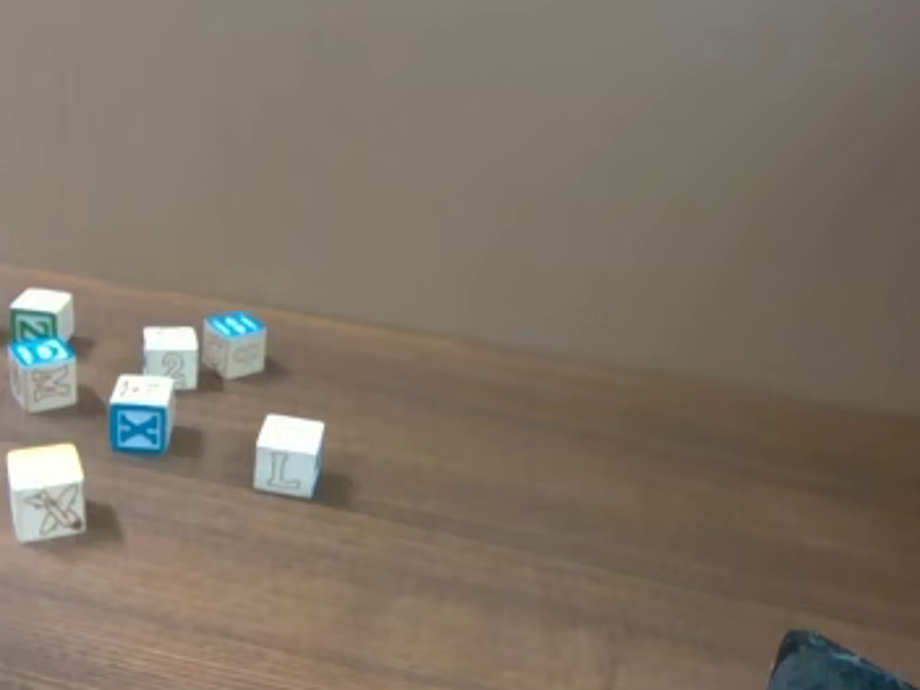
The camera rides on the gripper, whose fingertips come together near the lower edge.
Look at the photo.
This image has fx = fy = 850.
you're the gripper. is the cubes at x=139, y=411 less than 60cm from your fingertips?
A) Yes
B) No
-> A)
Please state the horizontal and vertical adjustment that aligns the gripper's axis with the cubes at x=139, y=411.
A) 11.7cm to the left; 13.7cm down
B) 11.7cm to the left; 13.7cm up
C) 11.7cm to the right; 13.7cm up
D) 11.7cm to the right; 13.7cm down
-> A)
